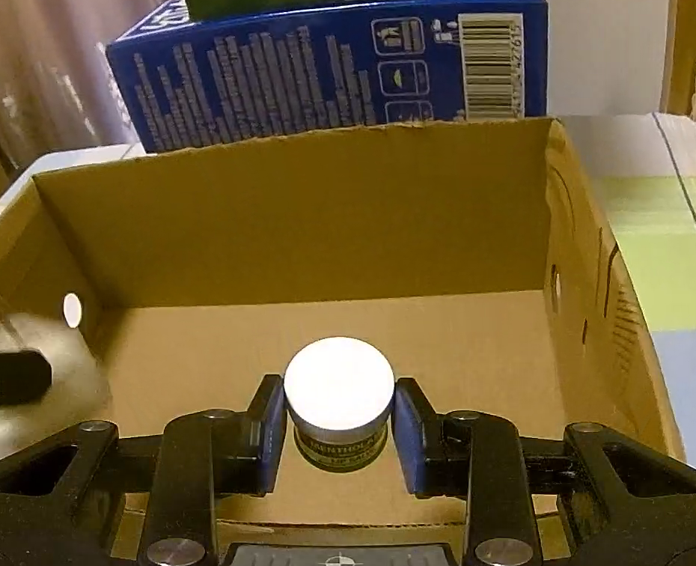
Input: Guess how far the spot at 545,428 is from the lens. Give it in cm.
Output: About 29.1 cm.
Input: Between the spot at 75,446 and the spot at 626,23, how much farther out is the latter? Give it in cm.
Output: About 48.4 cm.
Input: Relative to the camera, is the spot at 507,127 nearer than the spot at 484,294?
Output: Yes.
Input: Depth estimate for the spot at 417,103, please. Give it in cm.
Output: About 32.0 cm.
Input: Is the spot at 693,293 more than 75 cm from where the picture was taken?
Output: No.
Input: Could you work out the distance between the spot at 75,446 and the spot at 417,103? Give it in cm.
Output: About 28.6 cm.
